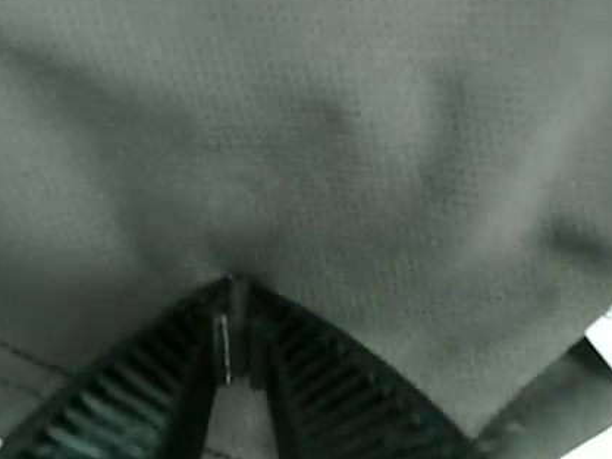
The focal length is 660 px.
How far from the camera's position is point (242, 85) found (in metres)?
0.11

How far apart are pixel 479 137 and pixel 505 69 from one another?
1.2 centimetres

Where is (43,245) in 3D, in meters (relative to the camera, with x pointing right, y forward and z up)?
(-0.049, 0.123, -0.003)

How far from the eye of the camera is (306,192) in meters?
0.12

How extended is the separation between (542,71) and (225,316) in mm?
68

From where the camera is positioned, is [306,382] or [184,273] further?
[184,273]

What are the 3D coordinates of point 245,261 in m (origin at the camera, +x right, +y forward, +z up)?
(-0.011, 0.125, -0.006)

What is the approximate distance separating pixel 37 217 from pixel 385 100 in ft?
0.22

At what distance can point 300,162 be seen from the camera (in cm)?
11.5

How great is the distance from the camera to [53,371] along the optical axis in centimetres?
13.0

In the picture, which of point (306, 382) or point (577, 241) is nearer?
point (306, 382)

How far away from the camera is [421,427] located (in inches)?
3.58

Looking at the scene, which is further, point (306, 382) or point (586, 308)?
point (586, 308)

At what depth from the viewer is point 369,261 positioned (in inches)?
4.84

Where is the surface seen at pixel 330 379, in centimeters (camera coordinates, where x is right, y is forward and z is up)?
(0.4, 10.1, -2.2)

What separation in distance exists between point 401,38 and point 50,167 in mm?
66

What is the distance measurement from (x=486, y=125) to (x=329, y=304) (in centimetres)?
4.4

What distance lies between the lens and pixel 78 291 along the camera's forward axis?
12.6 centimetres

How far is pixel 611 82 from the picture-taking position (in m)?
0.11

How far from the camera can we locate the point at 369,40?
0.351 ft

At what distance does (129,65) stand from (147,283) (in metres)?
0.04
